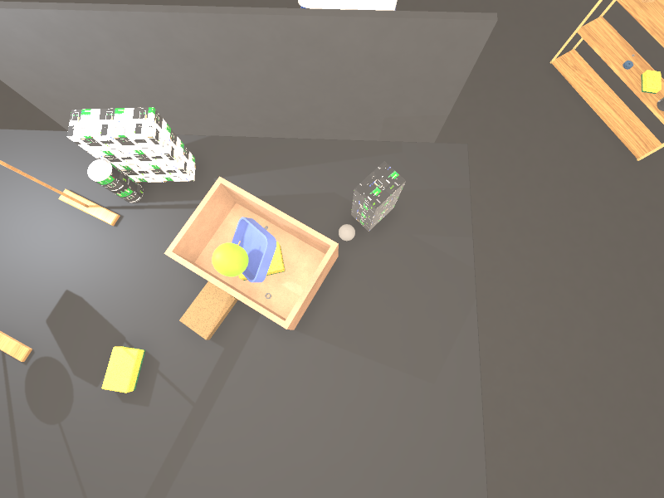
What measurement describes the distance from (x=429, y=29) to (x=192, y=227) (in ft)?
2.308

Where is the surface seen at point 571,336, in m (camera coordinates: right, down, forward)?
(1.129, 0.413, 1.622)

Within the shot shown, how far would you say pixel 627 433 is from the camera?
1521 millimetres

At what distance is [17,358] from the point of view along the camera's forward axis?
768 millimetres

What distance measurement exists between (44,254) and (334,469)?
0.843 metres

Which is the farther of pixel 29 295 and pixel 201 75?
pixel 201 75

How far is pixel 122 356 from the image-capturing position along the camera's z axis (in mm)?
746

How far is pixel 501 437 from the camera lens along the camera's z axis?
1.523m

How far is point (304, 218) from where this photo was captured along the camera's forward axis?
33.46 inches

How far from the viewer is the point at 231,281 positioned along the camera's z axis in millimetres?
812

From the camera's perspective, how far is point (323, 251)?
31.67 inches

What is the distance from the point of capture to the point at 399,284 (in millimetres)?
809

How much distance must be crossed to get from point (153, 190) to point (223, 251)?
343mm

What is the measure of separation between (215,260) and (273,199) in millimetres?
248

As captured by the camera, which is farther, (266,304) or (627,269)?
(627,269)

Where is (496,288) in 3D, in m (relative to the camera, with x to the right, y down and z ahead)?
(0.804, 0.192, 1.679)

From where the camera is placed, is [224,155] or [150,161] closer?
[150,161]
